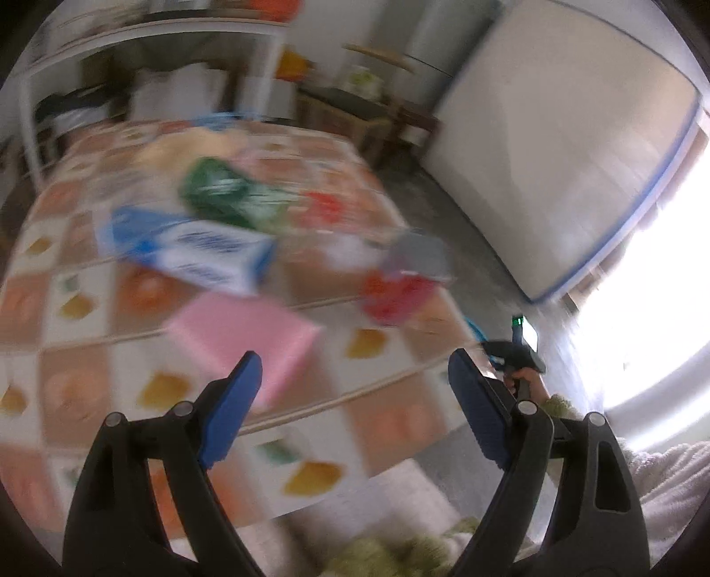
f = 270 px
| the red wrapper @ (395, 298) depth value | 243 mm |
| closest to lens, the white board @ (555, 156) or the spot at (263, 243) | The spot at (263, 243) |
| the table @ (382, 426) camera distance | 218 mm |
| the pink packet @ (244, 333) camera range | 194 mm |
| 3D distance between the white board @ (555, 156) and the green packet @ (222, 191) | 1573 mm |
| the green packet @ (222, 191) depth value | 247 mm |
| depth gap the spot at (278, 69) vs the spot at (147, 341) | 1224 mm |
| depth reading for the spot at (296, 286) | 280 mm |
